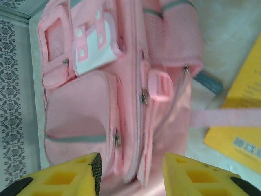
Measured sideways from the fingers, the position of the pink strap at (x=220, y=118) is 13.7 cm right.
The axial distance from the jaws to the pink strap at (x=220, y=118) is 13.6 cm.
